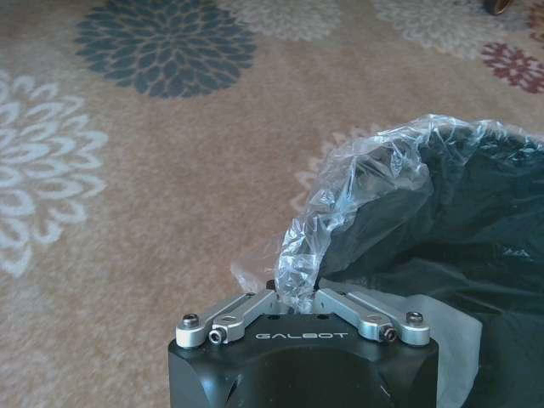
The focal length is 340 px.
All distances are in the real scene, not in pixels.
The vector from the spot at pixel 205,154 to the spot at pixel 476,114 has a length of 25.3 in.
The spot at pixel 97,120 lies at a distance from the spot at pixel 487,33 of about 43.2 in.
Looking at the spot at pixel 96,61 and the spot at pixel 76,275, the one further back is the spot at pixel 96,61.
